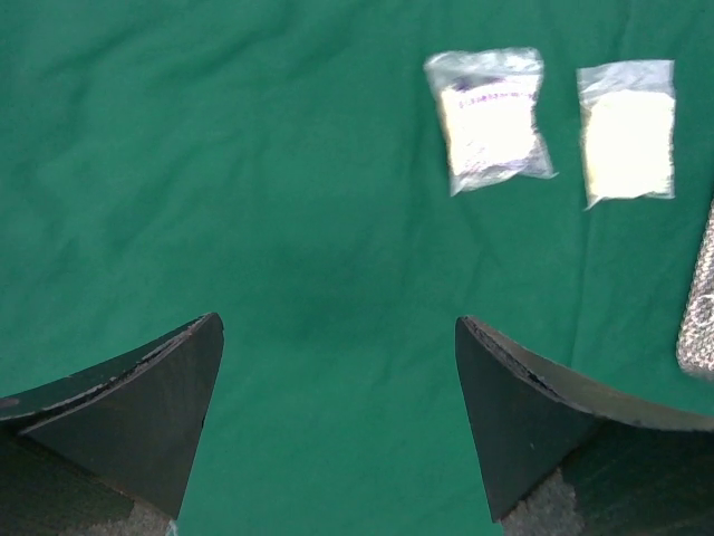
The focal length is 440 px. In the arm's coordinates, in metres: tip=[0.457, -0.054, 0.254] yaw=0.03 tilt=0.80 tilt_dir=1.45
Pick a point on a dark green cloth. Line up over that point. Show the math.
Dark green cloth: pixel (234, 159)
Spot straight below the gripper: (312, 267)
Error right in the picture ≈ -0.063 m
Error up in the picture ≈ 0.090 m
Picture right, in the arm's axes = (cos(yaw), sin(yaw)) = (cos(0.03), sin(0.03)) = (1.000, 0.030)
Picture up, in the arm's axes = (-sin(yaw), cos(yaw)) = (-0.030, 1.000)
Move = error right × picture right + error up × picture up = -0.063 × (1.000, 0.030) + 0.090 × (-0.030, 1.000) = (-0.066, 0.088) m
Target = tip + move = (0.457, -0.054) + (-0.066, 0.088) = (0.391, 0.034) m
Length of the move = √((-0.066)² + 0.088²) = 0.110 m
Lined up to begin with (within 0.02 m)? 0.110 ≥ 0.02, so no
